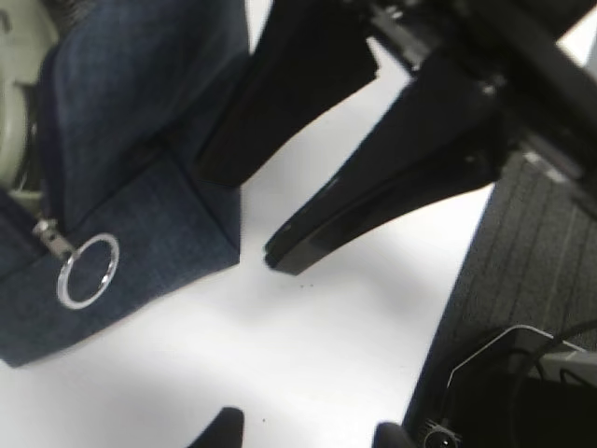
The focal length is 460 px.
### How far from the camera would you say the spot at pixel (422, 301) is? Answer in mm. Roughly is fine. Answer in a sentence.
The spot at pixel (422, 301) appears at a camera distance of 231 mm.

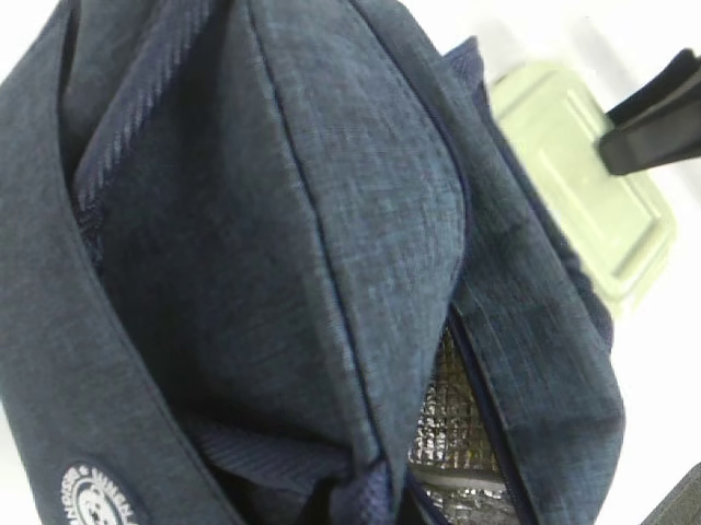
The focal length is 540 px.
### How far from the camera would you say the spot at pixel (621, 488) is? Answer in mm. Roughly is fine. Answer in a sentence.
The spot at pixel (621, 488) appears at a camera distance of 359 mm.

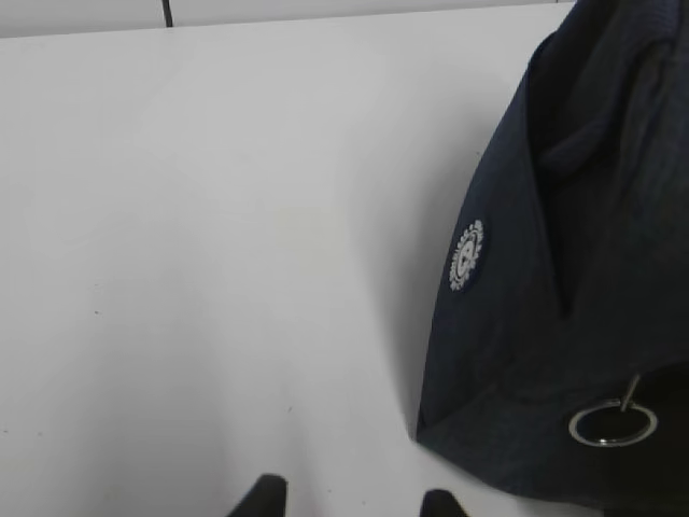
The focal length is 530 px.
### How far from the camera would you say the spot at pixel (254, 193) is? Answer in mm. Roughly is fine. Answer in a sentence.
The spot at pixel (254, 193) appears at a camera distance of 356 mm.

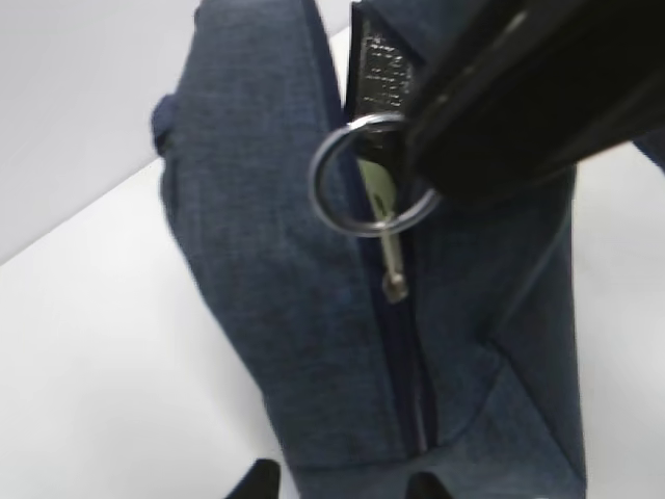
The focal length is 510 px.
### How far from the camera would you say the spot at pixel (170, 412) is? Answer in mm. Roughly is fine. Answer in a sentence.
The spot at pixel (170, 412) appears at a camera distance of 325 mm.

